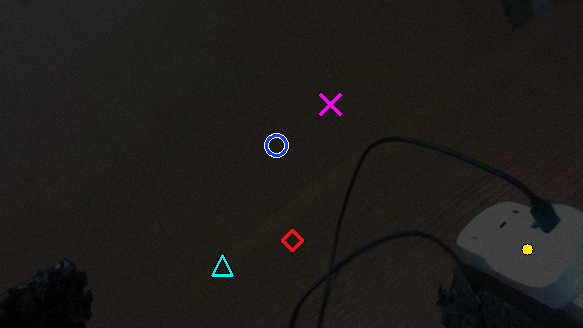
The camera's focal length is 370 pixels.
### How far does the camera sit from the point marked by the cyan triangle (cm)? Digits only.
64.5

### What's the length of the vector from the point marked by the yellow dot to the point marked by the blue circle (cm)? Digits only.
43.5

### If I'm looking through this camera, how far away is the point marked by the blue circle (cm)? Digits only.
64.6

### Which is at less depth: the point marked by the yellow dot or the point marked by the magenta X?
point marked by the yellow dot

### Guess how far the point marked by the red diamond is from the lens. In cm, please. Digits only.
57.0

